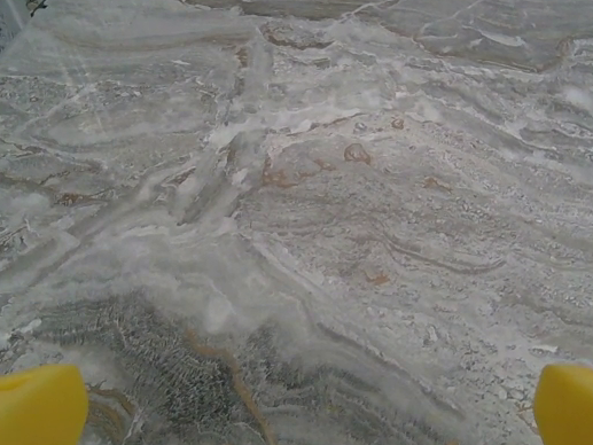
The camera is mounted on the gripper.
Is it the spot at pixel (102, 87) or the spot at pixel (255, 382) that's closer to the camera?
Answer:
The spot at pixel (255, 382)
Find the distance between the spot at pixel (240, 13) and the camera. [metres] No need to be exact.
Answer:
0.33 m
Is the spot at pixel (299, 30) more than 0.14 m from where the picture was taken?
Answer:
Yes
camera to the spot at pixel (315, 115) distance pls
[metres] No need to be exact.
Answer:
0.25 m
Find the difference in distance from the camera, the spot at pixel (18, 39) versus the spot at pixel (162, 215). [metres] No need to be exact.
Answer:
0.11 m
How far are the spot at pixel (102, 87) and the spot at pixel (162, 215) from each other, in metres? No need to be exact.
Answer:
0.12 m
